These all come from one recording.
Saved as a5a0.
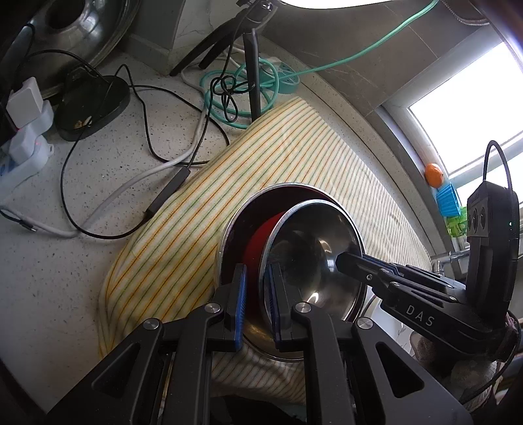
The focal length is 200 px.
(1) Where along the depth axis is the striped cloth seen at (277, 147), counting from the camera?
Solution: 26.0cm
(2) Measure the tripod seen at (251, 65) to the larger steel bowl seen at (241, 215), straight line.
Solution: 21.3cm
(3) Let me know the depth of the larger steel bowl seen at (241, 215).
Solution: 13.3cm
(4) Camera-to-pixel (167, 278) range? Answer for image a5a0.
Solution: 16.3cm
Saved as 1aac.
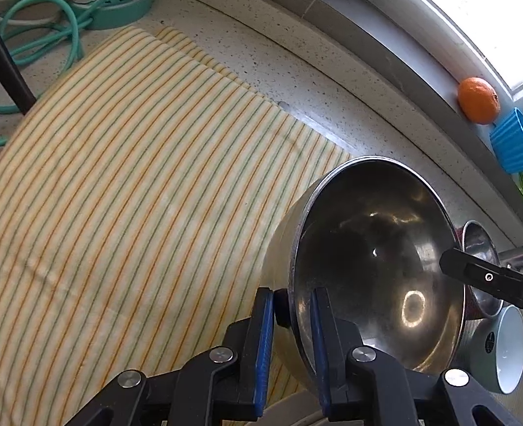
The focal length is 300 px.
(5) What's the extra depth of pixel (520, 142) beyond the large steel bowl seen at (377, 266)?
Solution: 13.8cm
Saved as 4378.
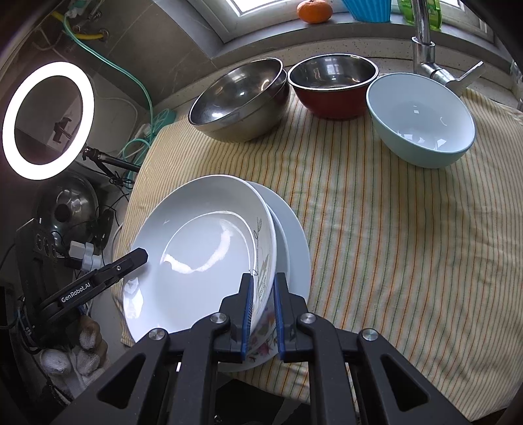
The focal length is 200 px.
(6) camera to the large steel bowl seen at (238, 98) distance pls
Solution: 25.8cm
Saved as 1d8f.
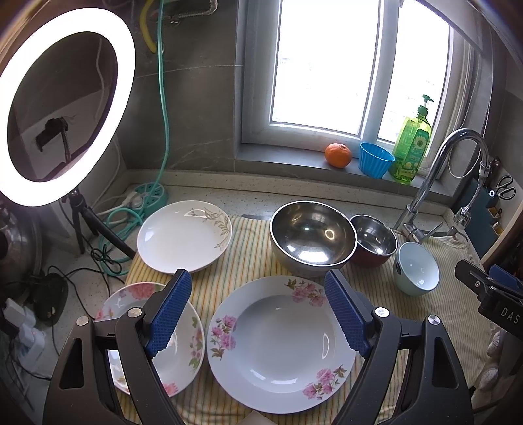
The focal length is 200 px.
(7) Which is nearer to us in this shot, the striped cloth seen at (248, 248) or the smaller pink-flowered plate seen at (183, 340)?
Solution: the smaller pink-flowered plate
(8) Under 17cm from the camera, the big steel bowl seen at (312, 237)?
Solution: no
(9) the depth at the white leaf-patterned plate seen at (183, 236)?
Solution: 37.0cm
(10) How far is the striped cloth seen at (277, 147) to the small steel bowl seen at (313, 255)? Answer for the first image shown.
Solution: 15.8cm
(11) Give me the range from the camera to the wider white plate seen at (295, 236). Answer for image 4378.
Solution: 16.4cm
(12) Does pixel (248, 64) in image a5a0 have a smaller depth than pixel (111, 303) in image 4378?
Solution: yes
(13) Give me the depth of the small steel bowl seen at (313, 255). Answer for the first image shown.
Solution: 17.0cm
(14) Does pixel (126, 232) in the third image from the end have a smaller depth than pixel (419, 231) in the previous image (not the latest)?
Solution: no
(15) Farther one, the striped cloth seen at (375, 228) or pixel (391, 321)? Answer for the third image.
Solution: the striped cloth seen at (375, 228)
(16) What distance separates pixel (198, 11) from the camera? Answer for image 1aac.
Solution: 32.5cm
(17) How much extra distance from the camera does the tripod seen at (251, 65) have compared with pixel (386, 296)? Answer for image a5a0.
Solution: 11.4cm
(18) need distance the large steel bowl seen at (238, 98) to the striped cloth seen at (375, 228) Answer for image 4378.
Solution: 25.8cm
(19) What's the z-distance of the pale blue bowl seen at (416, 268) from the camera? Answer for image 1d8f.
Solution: 29.6cm
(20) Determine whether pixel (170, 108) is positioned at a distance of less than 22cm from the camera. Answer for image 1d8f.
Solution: no
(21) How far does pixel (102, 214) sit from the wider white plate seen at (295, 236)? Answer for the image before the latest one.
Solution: 66.7cm
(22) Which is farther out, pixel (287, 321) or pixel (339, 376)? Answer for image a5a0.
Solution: pixel (287, 321)
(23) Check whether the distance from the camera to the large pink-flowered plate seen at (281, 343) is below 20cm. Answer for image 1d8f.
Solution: no
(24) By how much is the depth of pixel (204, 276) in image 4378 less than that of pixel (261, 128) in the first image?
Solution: 7.9cm
